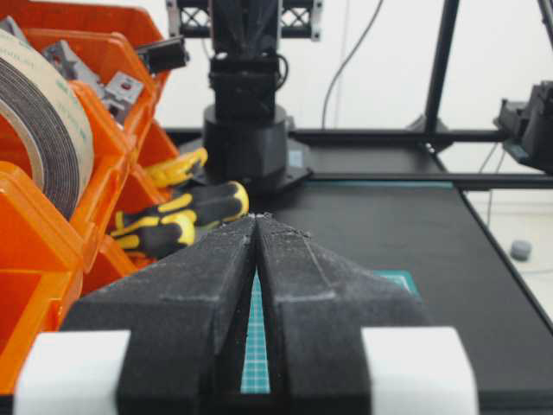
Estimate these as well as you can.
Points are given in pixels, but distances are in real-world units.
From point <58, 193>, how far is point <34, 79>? That's roughly 5.1cm.
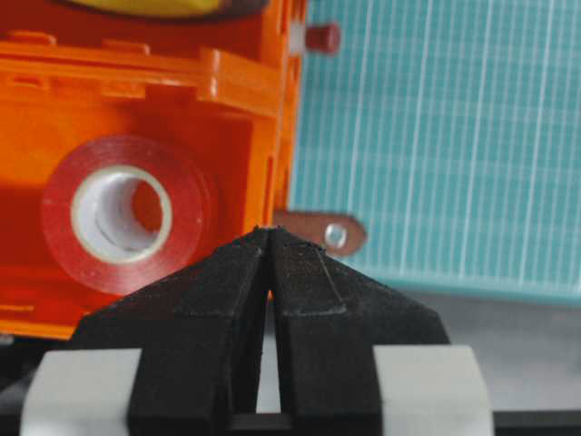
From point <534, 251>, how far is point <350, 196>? That's roughly 16.2cm.
